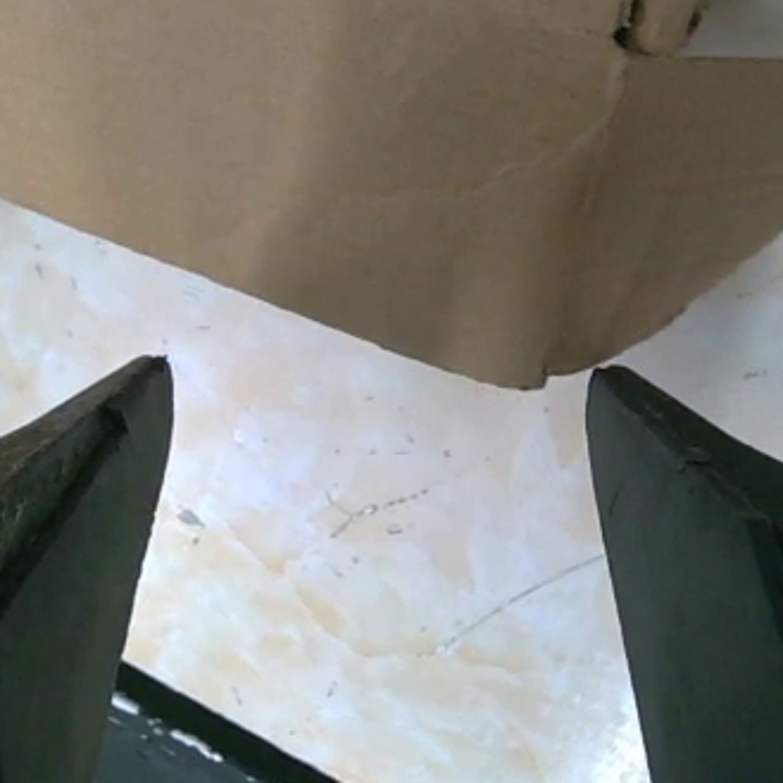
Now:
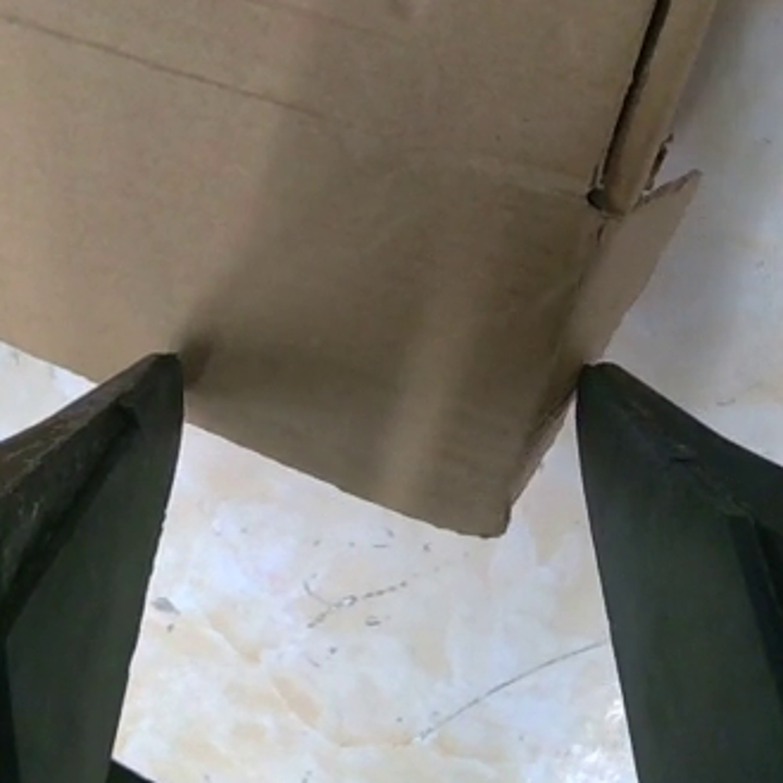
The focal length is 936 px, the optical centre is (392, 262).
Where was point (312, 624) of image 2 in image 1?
[335, 534]
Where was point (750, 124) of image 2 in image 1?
out of view
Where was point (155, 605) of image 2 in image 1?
[180, 518]
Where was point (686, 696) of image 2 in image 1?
on the gripper
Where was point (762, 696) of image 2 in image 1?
on the gripper
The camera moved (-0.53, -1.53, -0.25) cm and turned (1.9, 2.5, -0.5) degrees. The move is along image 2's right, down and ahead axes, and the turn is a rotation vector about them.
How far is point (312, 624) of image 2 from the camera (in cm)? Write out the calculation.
Same point in image 1: (335, 534)
Lens distortion: small
Corrected for the turn = (335, 534) rotated by (-1.9, -2.5, 0.5) degrees = (291, 568)
Disparity in y = 568 − 624 = -56 px
Pixels from centre = 568 − 262 = 306 px
Depth = (focal length × move down − pixels from centre × move ahead) ÷ disparity = (936 × (-1.53) − 306 × (-0.25)) ÷ (-56) = (-1432.08 − (-76.5)) ÷ (-56) = -1355.58 ÷ (-56) = 24.2 cm
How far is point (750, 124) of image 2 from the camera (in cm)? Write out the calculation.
Same point in image 1: out of view, so can't triangulate
Estimated depth ≈ 17.2 cm
